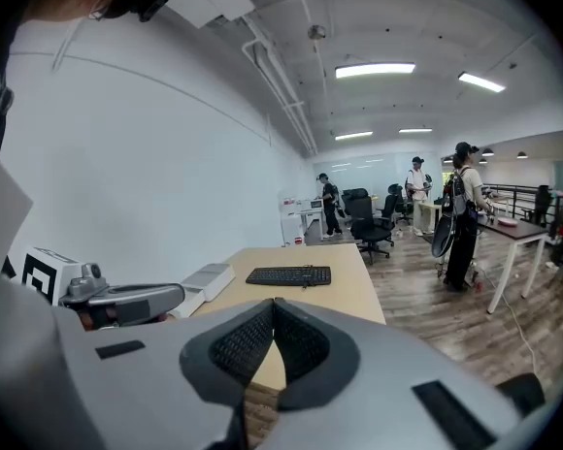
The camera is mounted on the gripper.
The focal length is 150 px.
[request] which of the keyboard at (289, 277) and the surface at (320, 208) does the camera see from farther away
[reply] The surface at (320, 208).
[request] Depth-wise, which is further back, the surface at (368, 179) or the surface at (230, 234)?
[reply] The surface at (368, 179).
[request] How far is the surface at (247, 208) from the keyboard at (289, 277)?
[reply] 1.00 m.
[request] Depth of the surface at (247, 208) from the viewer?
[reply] 1.50 m.
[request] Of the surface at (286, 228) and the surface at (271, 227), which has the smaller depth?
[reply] The surface at (271, 227).
